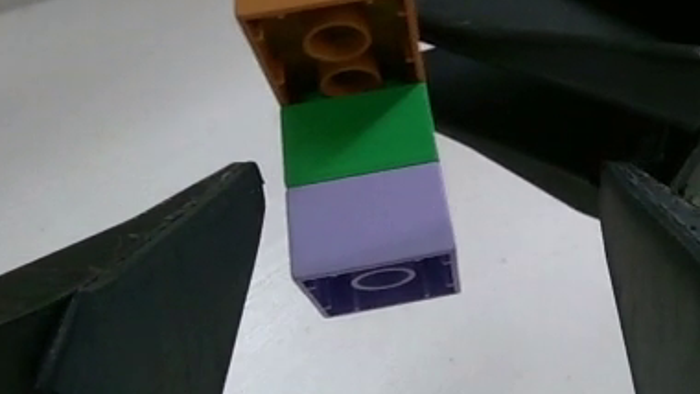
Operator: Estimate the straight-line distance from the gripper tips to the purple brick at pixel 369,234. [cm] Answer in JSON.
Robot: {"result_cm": 1.9}
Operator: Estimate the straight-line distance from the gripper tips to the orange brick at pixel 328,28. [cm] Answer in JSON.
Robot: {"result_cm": 3.6}
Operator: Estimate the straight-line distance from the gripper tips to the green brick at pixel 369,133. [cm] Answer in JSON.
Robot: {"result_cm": 1.5}
